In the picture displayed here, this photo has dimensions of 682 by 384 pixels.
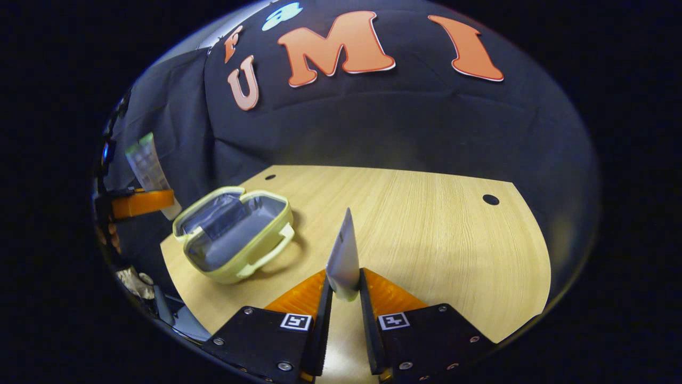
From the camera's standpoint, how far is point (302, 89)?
45.7 cm

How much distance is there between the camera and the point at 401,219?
0.38m

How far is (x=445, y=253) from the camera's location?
270mm

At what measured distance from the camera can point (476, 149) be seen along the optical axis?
383mm

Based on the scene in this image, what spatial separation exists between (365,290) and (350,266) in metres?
0.02

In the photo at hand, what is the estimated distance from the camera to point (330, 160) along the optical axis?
67.3cm

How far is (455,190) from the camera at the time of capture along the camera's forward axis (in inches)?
16.73

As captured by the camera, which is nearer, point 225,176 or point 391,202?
point 391,202

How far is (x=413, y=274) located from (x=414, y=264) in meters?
0.02

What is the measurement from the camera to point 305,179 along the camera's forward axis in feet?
2.10

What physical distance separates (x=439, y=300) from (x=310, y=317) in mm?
242

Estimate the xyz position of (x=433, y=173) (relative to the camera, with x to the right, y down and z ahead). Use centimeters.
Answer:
(30.5, -9.2, 52.4)

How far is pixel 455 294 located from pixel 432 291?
4.4cm

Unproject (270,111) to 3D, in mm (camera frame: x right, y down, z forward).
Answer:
(-300, -396, 573)

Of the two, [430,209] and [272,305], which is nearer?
[272,305]

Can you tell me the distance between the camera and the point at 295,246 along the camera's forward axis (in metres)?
0.36

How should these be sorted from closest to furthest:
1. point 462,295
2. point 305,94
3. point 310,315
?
point 310,315
point 462,295
point 305,94

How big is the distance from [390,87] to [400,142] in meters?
0.20

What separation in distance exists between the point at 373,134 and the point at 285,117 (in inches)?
13.91

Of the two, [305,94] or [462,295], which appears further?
[305,94]

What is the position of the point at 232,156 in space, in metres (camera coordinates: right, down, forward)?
(-0.684, -0.280, 0.862)

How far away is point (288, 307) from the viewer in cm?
8.0

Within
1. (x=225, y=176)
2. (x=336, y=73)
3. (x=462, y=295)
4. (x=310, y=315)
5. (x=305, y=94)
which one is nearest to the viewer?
(x=310, y=315)
